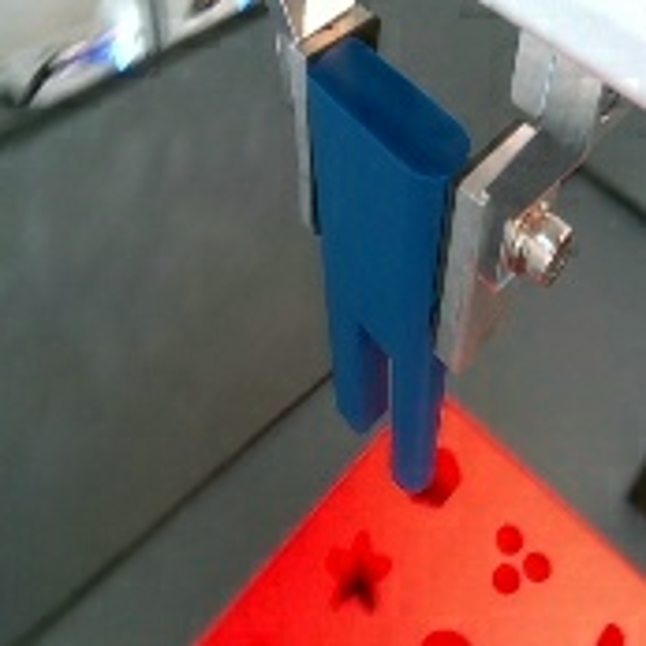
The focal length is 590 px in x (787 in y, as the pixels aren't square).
Operator: Depth reading at pixel (x=629, y=494) in centimeters? Number only.
Robot: 40.7
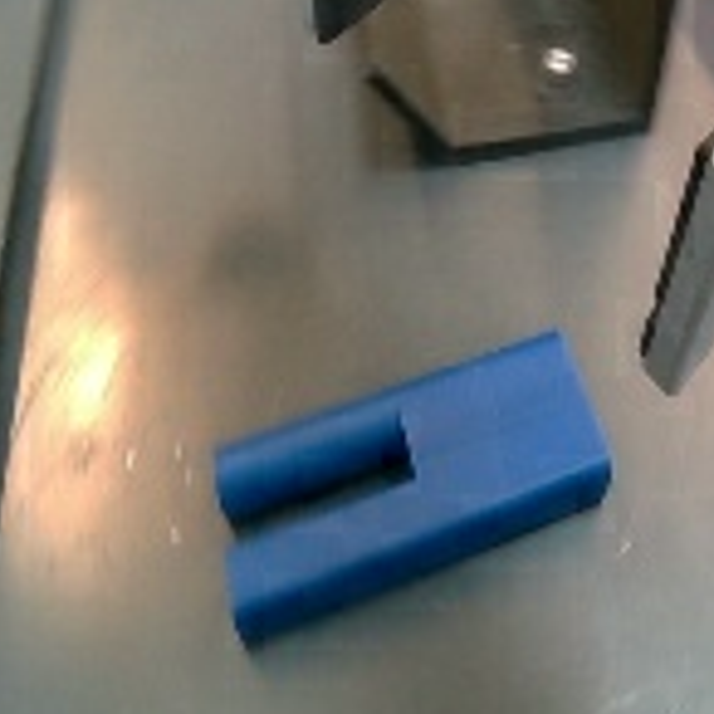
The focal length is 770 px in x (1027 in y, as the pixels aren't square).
Operator: Depth reading at pixel (x=613, y=207) in centimeters? Number only.
Robot: 25.6
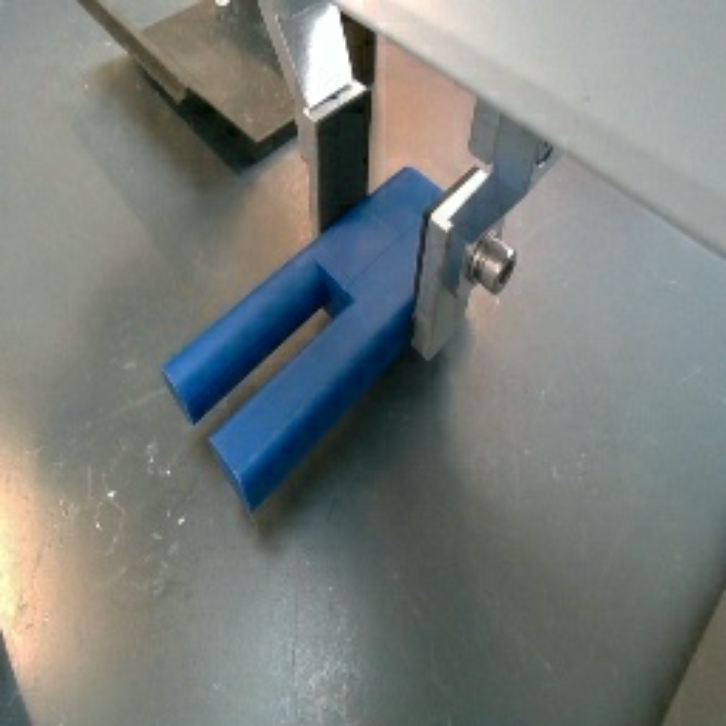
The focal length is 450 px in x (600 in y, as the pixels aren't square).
Operator: Depth reading at pixel (x=123, y=699) in centimeters? Number only.
Robot: 11.0
